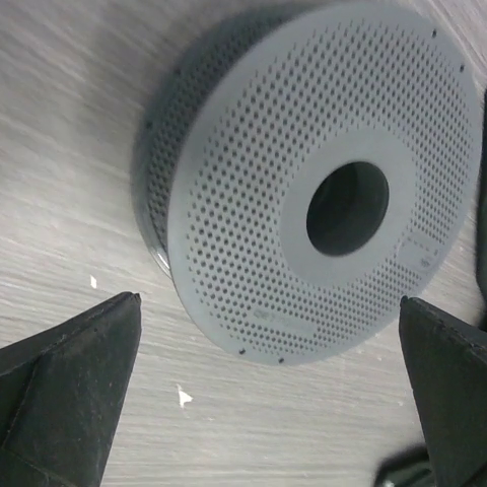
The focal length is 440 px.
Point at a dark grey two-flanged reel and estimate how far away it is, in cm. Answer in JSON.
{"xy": [309, 141], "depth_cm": 20.1}
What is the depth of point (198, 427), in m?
0.343
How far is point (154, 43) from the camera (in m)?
0.213
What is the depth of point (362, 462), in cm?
50.0
